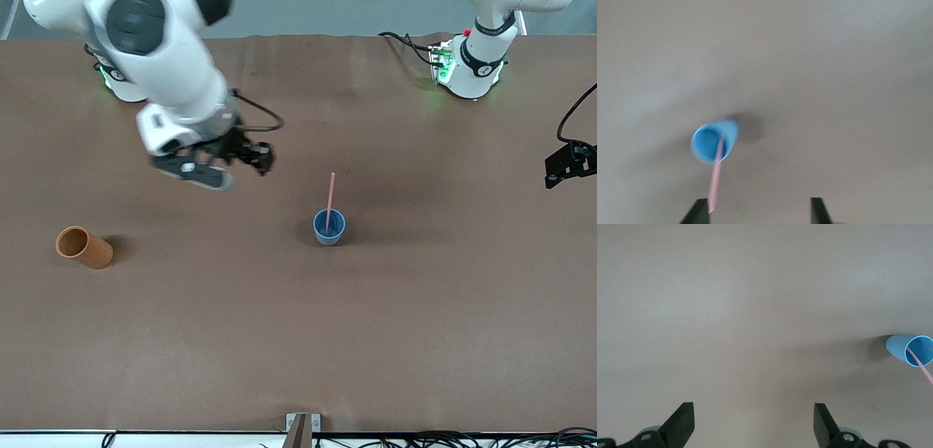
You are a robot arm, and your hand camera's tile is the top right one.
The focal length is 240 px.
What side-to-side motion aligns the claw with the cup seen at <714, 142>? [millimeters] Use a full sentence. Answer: The side offset from the fingertips to the cup seen at <714, 142> works out to 126 mm left.
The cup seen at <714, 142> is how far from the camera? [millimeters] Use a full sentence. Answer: Along the camera's viewing axis, the cup seen at <714, 142> is 546 mm out.
